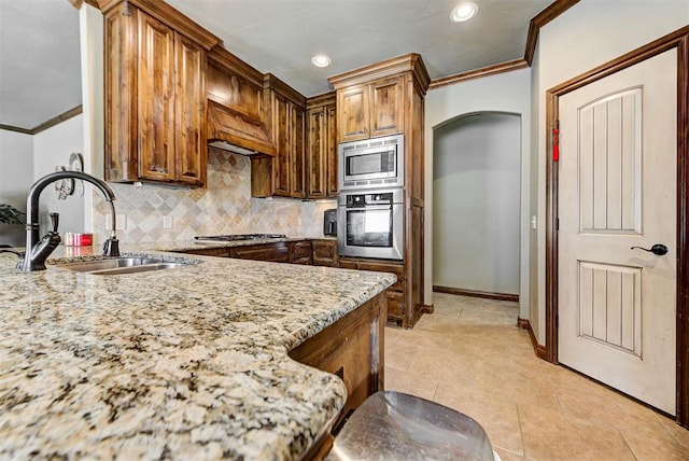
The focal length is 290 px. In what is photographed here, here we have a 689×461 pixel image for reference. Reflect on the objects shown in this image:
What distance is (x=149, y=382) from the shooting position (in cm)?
34

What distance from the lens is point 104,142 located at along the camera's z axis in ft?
7.06

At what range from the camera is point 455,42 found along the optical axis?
8.76ft

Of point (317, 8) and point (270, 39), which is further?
point (270, 39)

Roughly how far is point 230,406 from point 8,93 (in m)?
5.71

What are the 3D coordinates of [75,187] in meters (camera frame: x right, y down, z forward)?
(-2.99, -0.47, 3.28)

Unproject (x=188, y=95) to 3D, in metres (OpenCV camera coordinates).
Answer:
(-1.30, -1.13, 2.46)

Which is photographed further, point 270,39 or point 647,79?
point 270,39

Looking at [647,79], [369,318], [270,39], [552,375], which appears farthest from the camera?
[270,39]

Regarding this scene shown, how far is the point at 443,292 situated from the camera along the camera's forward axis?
14.8ft

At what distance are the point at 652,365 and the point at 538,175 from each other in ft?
4.78

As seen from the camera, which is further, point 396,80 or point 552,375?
point 396,80

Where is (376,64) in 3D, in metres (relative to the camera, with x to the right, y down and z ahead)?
(0.33, -1.71, 3.02)

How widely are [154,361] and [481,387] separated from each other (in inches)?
81.9

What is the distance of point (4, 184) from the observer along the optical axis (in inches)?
198

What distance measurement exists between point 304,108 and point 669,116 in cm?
338

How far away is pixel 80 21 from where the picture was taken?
225 cm

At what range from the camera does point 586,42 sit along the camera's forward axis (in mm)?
2049

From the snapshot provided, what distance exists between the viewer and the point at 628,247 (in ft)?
5.91

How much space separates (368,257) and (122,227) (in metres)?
2.21

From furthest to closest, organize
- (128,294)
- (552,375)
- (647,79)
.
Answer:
(552,375), (647,79), (128,294)

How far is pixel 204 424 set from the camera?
0.27 meters

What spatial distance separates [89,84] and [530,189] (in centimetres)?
382
